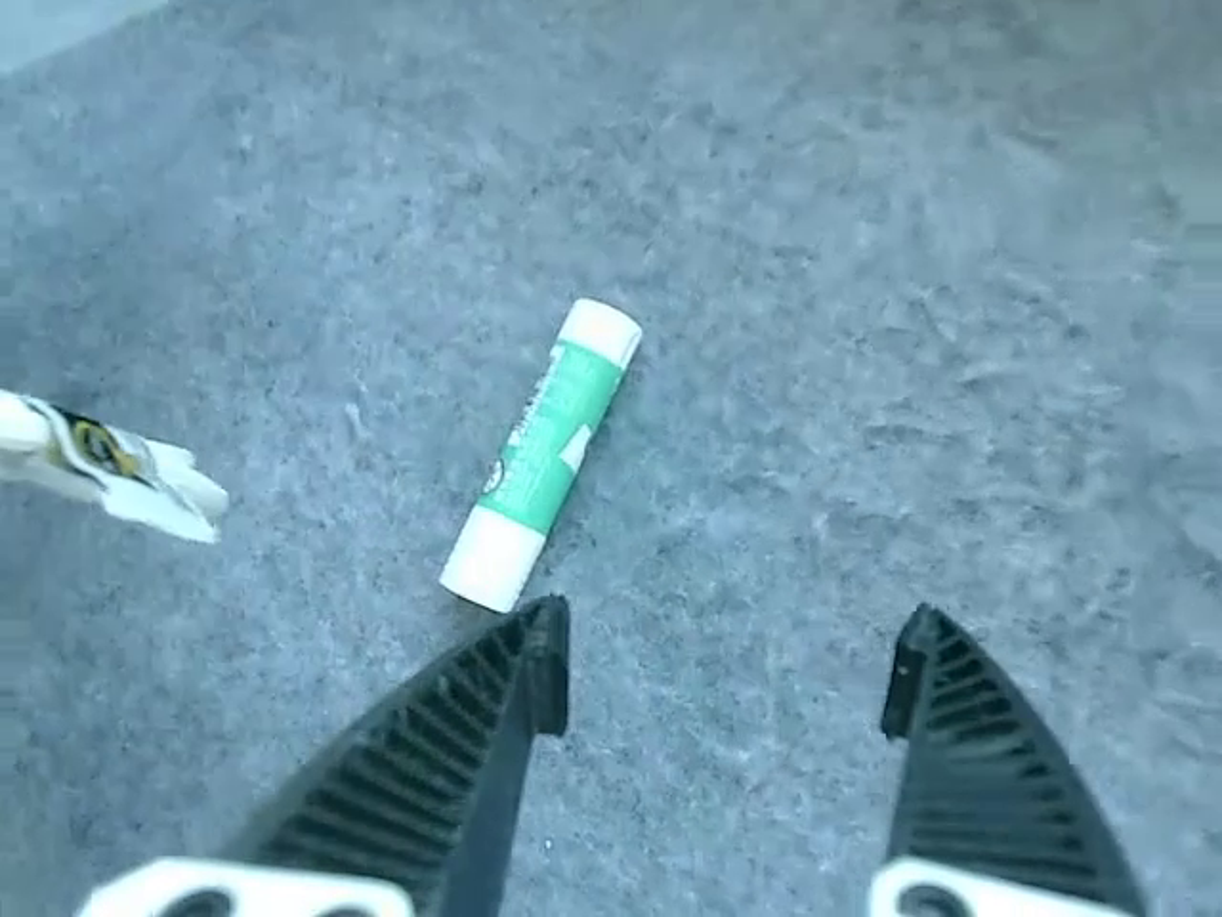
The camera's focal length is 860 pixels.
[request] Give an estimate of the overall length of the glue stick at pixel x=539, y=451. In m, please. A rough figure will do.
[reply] around 0.08 metres
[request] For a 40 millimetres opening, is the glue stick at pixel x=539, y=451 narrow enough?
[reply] yes
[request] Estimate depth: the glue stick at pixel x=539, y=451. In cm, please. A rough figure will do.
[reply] around 21 centimetres
